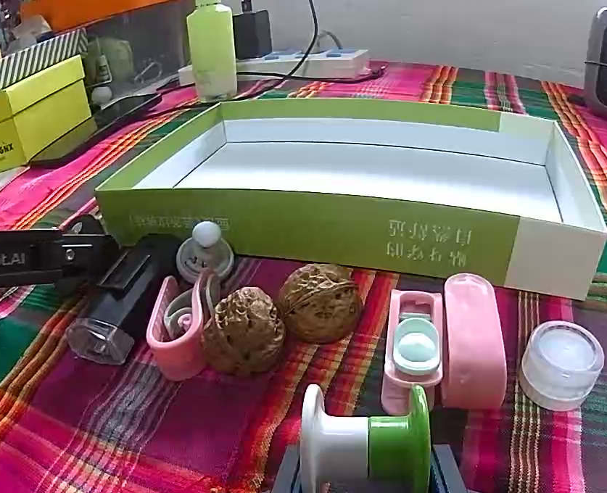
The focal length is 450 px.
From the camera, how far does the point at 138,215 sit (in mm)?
217

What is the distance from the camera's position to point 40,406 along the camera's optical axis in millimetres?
151

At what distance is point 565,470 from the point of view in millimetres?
103

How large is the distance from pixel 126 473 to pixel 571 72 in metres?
0.730

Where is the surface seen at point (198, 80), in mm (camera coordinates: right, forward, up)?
(-121, 475, 192)

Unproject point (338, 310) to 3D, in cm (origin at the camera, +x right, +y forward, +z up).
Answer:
(1.2, 15.1, -2.2)

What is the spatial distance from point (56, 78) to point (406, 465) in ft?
1.911

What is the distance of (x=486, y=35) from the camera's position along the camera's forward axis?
59.4cm

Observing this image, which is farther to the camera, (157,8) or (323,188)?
(157,8)

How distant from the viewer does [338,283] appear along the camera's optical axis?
0.154 meters

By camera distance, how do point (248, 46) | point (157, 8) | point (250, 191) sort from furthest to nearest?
point (157, 8), point (248, 46), point (250, 191)

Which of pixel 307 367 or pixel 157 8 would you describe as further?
pixel 157 8

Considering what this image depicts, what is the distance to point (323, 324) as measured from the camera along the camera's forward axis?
0.150m

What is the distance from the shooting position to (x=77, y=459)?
0.129m

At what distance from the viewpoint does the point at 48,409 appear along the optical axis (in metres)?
0.149

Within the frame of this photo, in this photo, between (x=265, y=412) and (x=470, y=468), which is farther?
(x=265, y=412)

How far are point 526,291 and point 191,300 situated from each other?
0.139 metres

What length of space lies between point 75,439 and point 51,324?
77 mm

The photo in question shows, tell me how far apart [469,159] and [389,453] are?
0.764 feet

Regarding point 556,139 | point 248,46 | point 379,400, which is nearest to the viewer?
point 379,400

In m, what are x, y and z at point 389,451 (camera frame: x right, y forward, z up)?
(0.019, 0.094, -0.047)

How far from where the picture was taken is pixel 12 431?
0.141 meters

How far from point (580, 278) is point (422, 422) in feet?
0.364
